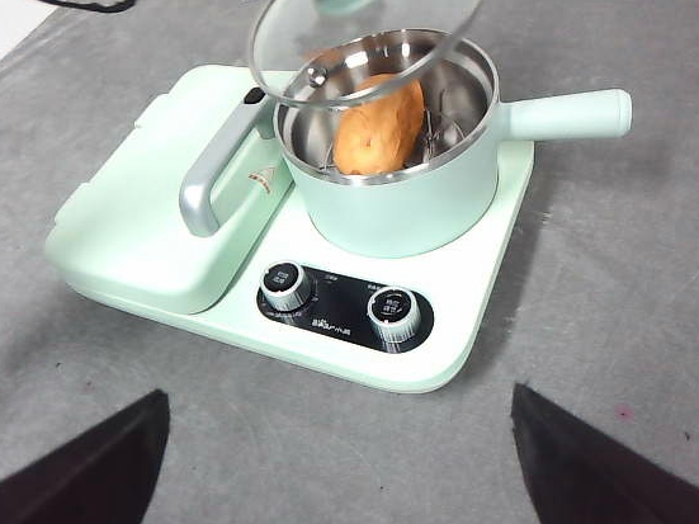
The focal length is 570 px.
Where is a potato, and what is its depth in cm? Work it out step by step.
Position in the image: (376, 135)
Edges: (334, 156), (423, 118)
Span in the image = sqrt((423 - 334)^2 + (156 - 118)^2) = 97 px
Physical span ≈ 7.2 cm
Depth = focal length * physical span / span in the image = 570 * 7.2 / 97 = 42.3 cm
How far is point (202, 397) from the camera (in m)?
0.447
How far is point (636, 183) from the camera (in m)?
0.477
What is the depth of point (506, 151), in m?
0.452
